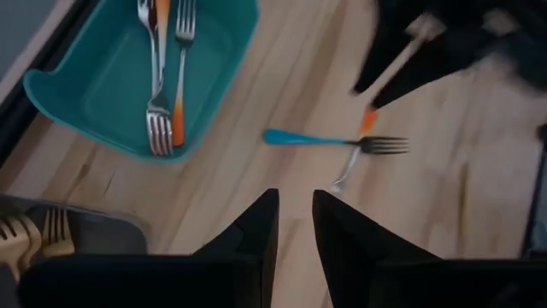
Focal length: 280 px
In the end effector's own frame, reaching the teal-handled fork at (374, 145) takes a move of 13.3 cm right, 6.5 cm down and 28.6 cm forward.
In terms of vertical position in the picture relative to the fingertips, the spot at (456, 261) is further down.
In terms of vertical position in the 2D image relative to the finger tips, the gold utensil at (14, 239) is further down.
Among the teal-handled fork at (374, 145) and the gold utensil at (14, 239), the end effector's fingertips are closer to the gold utensil.
